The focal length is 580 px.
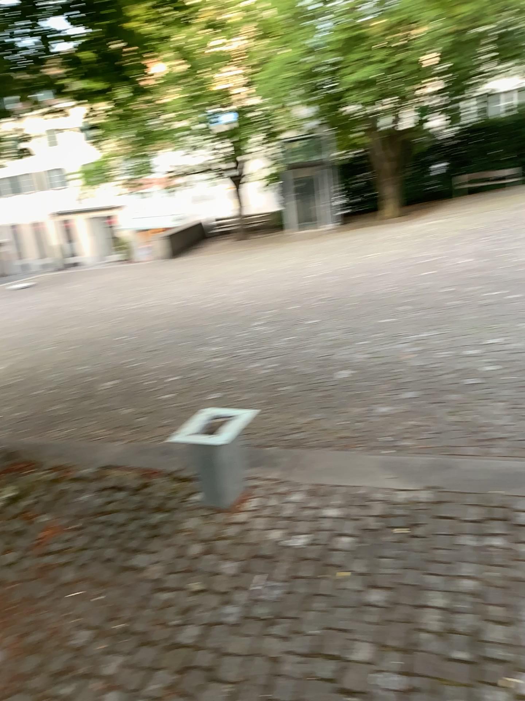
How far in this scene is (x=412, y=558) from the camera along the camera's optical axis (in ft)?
7.59

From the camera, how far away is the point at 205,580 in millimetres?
2363

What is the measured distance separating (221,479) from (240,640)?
902 millimetres

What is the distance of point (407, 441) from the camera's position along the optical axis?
142 inches

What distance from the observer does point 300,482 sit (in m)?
3.05

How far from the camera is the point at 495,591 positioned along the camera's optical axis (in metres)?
2.08

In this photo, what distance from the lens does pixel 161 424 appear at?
4.84 meters

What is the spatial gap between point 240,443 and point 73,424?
241cm

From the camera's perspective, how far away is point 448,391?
4.30 meters

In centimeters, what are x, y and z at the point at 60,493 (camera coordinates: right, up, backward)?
(-109, -77, -312)

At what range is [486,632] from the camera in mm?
1910

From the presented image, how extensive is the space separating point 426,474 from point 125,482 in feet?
5.25

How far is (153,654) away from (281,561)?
0.63 meters

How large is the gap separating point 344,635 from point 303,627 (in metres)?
0.15

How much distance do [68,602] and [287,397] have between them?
2.72m

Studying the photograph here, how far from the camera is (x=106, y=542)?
269cm

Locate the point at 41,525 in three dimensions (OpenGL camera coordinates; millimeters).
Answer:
(-1094, -870, -2863)

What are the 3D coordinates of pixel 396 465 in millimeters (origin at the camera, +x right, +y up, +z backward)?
(707, -622, -3098)
